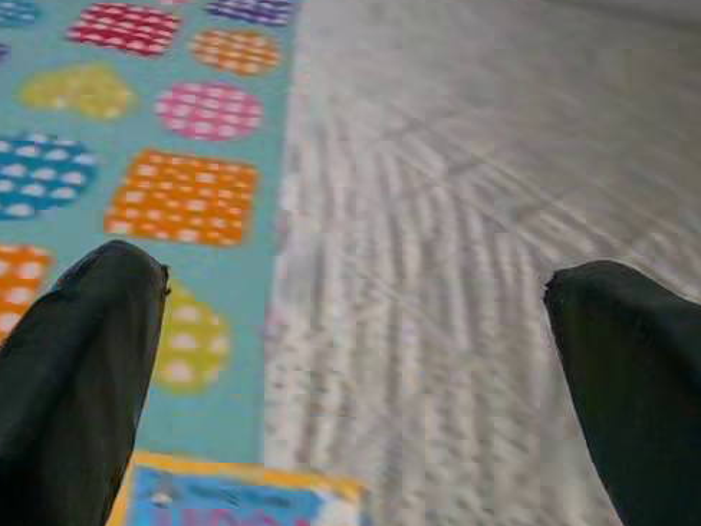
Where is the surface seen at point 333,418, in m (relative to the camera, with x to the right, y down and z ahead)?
(-0.013, 0.116, 0.438)

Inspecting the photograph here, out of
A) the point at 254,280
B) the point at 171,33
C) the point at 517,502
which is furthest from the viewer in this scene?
the point at 171,33

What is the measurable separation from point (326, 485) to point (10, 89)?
56.4 centimetres

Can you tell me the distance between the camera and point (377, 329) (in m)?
0.51

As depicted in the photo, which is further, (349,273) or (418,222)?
(418,222)

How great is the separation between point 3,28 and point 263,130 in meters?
0.37

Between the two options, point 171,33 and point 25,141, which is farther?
point 171,33

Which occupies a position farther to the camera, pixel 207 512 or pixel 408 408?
pixel 408 408

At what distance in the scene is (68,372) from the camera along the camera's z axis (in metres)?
0.06

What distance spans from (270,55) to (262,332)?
50.3 cm

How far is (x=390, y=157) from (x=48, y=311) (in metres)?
0.66

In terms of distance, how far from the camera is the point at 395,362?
489 mm

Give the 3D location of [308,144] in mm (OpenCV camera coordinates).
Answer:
(-50, -140, 691)

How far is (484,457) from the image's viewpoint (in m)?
0.45

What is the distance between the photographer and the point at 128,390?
0.08 meters

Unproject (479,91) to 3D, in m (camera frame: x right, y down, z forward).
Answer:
(0.193, -0.259, 0.895)

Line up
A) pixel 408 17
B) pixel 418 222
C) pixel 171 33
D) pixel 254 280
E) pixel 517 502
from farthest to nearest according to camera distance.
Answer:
1. pixel 408 17
2. pixel 171 33
3. pixel 418 222
4. pixel 254 280
5. pixel 517 502

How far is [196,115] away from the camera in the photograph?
0.69 metres

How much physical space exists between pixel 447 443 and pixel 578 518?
0.10 m

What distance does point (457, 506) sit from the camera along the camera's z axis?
0.41 metres

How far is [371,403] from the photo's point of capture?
17.92 inches

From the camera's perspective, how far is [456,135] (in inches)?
30.72

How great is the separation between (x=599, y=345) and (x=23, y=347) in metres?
0.08
